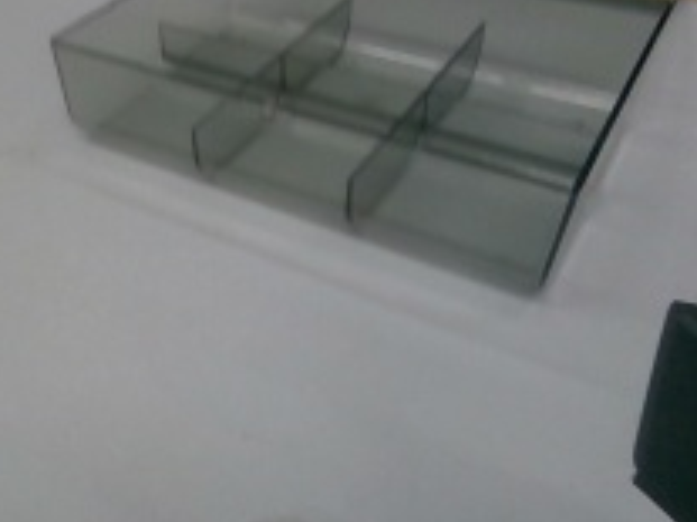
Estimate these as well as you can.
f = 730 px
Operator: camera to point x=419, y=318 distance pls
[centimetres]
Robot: 22.7 cm
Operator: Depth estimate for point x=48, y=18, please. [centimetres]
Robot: 36.2 cm
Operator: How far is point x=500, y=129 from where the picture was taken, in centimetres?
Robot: 29.5 cm
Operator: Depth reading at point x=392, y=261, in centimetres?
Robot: 24.4 cm
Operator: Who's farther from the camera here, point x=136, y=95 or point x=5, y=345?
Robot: point x=136, y=95
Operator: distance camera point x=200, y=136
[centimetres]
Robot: 24.6 cm
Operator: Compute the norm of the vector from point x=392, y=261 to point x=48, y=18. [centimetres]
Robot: 24.1 cm
